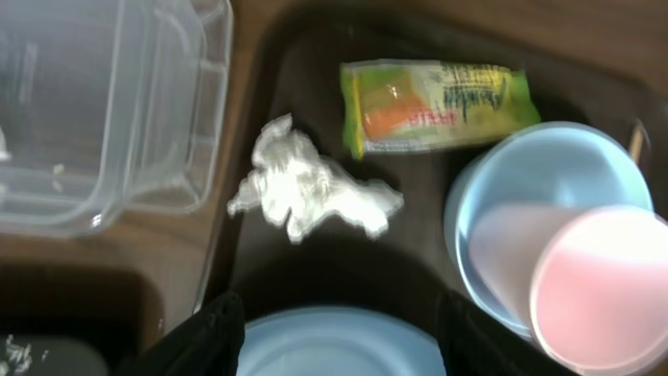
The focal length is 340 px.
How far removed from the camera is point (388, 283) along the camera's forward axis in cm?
23.3

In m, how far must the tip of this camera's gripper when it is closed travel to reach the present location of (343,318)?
0.14

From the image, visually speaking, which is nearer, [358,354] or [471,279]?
[471,279]

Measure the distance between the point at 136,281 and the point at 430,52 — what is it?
24.5 cm

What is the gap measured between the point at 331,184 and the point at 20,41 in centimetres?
20.4

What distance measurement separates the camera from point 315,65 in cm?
21.9

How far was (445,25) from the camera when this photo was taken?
225 mm

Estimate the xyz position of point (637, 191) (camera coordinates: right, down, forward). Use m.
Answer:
(0.174, 0.002, 0.194)

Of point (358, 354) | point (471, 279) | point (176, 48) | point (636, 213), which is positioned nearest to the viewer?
point (636, 213)

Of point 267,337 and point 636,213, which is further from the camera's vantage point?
point 267,337

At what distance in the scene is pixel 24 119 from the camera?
204 millimetres

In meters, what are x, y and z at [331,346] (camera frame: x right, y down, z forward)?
(-0.003, 0.107, 0.229)

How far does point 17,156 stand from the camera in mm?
205

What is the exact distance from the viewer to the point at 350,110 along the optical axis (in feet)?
0.68

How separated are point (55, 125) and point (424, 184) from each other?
236 mm

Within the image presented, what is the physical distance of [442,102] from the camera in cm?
22.0

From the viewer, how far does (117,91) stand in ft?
0.68

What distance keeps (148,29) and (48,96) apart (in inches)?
2.87

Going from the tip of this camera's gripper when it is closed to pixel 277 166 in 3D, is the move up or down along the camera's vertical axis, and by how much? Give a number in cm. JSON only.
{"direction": "up", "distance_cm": 4.7}

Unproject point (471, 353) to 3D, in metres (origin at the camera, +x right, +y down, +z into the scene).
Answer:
(0.029, 0.036, 0.073)

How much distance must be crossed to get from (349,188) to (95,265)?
17.0cm

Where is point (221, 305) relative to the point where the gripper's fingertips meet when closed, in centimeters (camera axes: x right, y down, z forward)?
(-2.7, -0.5, -1.3)

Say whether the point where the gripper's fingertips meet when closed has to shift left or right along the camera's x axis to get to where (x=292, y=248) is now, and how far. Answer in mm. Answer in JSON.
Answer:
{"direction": "left", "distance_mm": 28}

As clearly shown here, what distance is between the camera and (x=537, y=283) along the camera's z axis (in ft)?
0.48

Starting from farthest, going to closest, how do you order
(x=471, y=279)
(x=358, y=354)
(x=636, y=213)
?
(x=358, y=354) > (x=471, y=279) > (x=636, y=213)

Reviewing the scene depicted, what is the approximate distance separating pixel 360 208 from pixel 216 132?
103 mm

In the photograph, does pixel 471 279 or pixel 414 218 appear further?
pixel 414 218
